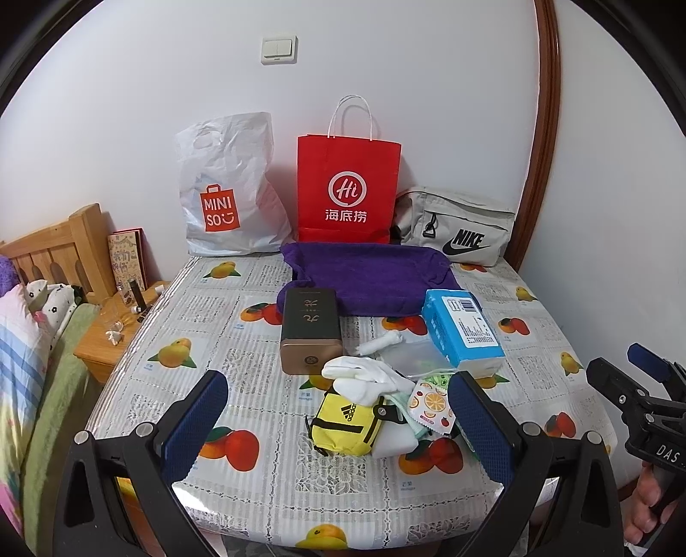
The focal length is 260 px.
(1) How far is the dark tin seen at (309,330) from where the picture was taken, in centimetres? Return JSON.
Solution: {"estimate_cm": 34.0}
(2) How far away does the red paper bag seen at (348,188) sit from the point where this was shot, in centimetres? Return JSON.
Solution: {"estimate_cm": 55.8}
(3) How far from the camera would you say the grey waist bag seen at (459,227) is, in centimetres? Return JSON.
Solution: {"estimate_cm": 59.8}
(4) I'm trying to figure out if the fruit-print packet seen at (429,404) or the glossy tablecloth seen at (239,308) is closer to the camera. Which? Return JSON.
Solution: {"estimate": "fruit-print packet"}
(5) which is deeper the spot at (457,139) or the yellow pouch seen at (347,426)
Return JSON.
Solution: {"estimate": "spot at (457,139)"}
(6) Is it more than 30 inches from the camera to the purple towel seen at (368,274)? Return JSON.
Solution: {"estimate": false}
